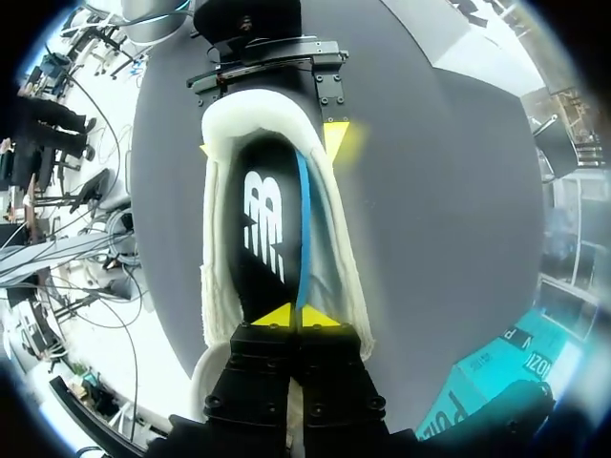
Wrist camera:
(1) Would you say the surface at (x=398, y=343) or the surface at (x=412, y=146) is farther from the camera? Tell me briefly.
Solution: the surface at (x=398, y=343)
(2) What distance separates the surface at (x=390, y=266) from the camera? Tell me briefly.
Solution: Roughly 18.4 centimeters from the viewpoint.
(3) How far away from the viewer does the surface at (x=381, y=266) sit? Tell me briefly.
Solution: Somewhere near 18.4 centimeters.
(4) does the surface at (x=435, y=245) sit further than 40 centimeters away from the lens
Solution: no
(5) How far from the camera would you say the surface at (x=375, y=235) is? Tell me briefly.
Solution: Looks like 18.1 centimeters.
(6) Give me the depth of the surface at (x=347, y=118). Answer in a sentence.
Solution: That's 13.0 centimeters.
